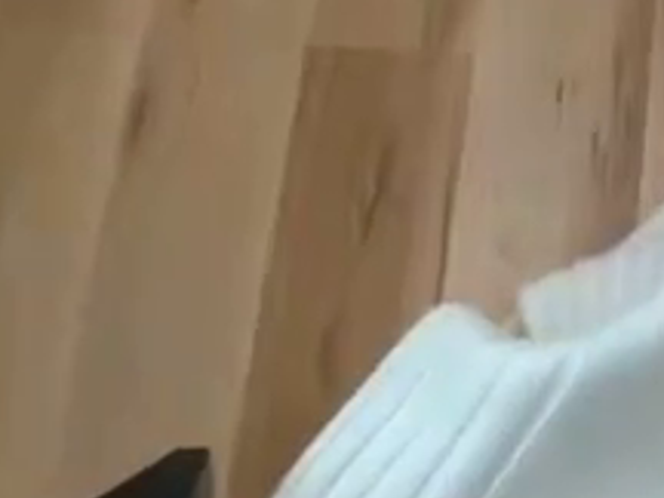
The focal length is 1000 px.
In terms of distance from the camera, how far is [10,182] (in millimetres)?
273

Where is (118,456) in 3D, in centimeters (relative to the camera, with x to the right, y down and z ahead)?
(-5.3, 5.2, 24.5)

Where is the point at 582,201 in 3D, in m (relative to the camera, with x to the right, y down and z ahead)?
(0.064, -0.012, 0.257)

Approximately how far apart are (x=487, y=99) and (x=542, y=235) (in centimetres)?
4.1

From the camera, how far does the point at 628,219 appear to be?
25.4 centimetres

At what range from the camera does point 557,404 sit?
18.9 centimetres

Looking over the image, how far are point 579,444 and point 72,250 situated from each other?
0.470 ft

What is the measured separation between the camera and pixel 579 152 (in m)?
0.261

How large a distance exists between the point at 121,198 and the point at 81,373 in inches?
1.89

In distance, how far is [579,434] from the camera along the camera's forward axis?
19.1cm

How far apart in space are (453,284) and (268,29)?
0.288ft

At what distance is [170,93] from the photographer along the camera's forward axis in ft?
0.907

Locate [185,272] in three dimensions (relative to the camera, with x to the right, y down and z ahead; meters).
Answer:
(-0.038, 0.006, 0.260)

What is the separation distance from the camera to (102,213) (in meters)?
0.268

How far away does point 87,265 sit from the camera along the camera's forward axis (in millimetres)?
263

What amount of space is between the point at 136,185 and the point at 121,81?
31 millimetres

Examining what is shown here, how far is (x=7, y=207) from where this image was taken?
27.1cm

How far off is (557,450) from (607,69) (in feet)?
0.394
